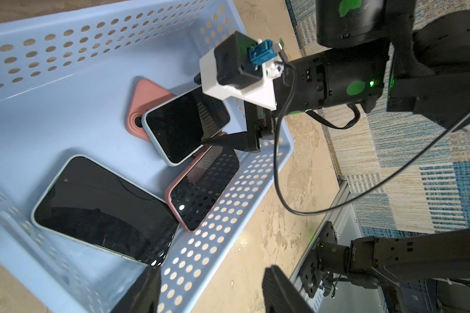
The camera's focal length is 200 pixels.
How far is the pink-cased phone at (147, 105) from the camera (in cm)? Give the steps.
Physical size: about 7.4 cm
Edges: (132, 134), (158, 85)
Size in pixels = sqrt((158 - 132)^2 + (134 - 85)^2) = 55 px
Depth = focal length * physical size / size in pixels = 200 * 7.4 / 55 = 26.9 cm
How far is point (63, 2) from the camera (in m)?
0.219
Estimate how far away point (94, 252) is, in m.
0.211
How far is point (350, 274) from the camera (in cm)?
44.2
